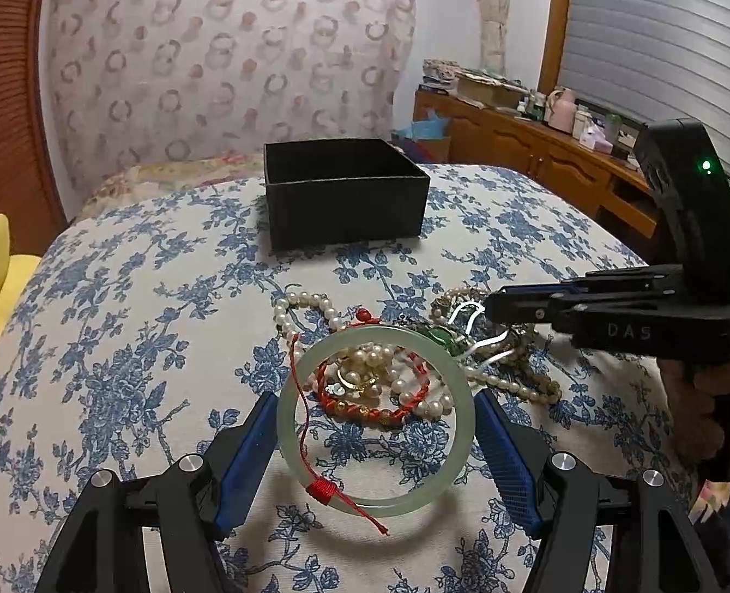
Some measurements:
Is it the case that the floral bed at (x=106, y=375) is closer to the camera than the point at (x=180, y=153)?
yes

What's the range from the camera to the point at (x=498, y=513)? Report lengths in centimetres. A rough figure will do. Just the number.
12

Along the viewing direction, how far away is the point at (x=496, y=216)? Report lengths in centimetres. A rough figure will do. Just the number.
35

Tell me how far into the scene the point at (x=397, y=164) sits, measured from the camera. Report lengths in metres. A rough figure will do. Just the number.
0.31

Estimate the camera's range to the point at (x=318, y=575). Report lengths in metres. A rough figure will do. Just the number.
0.10

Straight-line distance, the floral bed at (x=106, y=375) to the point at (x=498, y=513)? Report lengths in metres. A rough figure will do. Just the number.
0.23

